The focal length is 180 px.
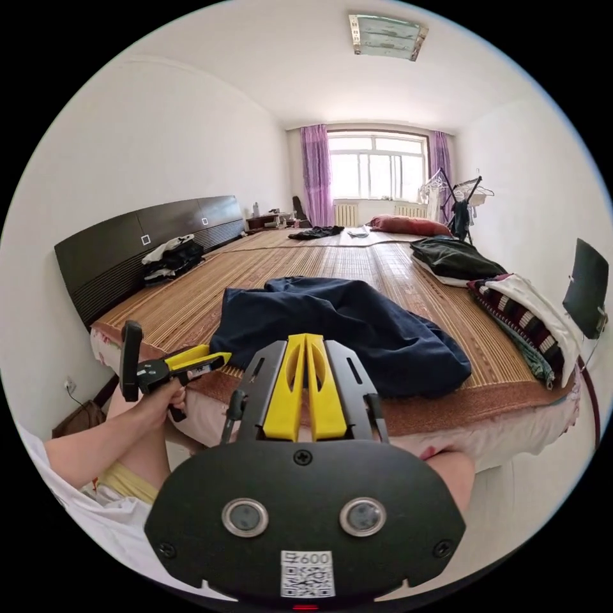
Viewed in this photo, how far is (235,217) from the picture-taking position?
257.0 centimetres

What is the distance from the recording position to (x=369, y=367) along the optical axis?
0.378 meters

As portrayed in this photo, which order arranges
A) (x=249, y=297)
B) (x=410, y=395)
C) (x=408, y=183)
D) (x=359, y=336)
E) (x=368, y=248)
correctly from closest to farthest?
(x=410, y=395) → (x=359, y=336) → (x=249, y=297) → (x=368, y=248) → (x=408, y=183)

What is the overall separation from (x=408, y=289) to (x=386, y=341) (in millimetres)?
368

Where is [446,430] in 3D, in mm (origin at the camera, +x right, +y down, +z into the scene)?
(273, 228, 248)

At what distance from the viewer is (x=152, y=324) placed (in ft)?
2.248

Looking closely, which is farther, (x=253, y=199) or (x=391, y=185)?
(x=391, y=185)

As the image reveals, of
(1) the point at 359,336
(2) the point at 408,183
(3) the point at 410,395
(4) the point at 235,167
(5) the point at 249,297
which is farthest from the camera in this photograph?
(2) the point at 408,183

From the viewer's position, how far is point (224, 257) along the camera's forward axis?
149.2 cm

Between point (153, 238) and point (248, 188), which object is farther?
point (248, 188)

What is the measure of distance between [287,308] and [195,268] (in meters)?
1.264

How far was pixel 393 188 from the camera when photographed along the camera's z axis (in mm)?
4065

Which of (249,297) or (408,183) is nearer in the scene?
(249,297)

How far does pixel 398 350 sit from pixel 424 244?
847 mm

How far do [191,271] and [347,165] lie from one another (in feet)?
17.005

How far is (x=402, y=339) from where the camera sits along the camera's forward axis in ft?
1.294

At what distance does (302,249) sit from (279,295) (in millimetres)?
904

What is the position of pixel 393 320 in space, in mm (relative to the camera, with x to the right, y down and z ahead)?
(224, 15, 443)

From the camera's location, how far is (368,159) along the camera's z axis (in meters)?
3.813

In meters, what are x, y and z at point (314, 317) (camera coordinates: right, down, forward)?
(0.018, 0.007, 0.505)

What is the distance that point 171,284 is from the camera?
1118 mm

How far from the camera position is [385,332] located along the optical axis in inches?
17.31

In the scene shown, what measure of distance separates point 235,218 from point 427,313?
3014 mm
